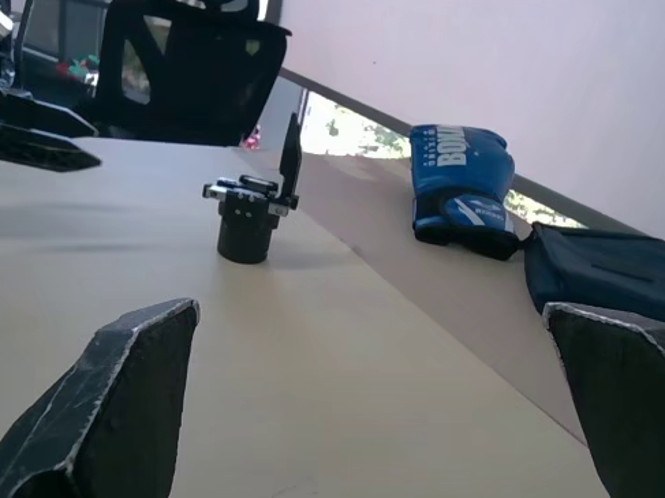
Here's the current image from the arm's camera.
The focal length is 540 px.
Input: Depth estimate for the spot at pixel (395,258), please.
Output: 22 in
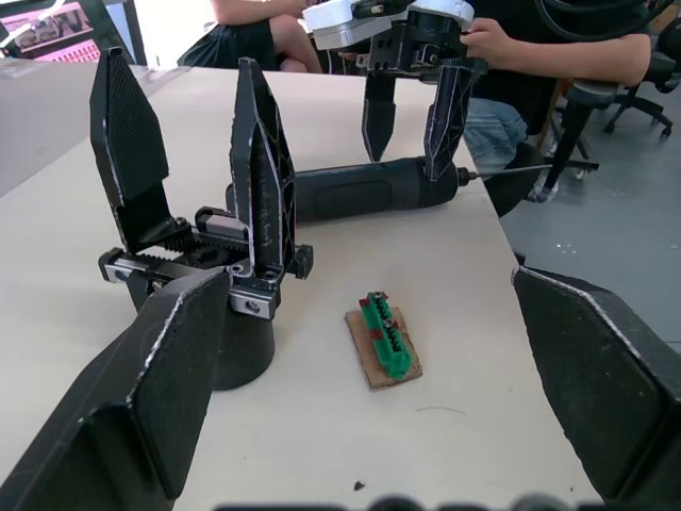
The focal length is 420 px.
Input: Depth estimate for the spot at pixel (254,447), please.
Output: 7 in
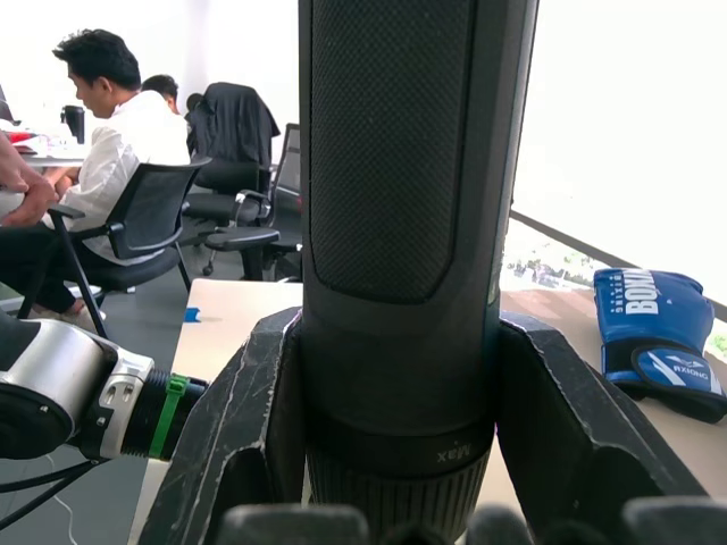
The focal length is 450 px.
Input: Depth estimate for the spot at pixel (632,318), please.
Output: 24 in
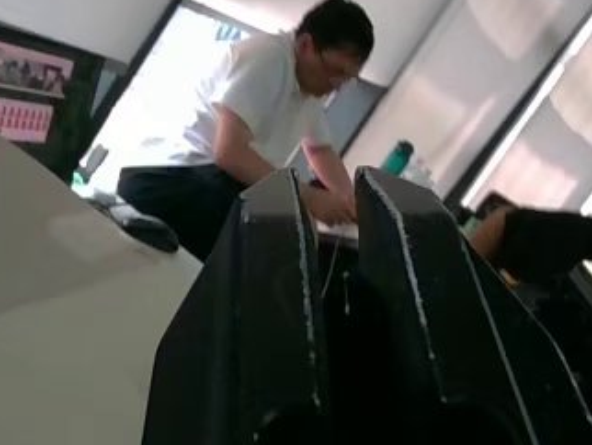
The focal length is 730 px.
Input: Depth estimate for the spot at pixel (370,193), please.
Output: 3 in
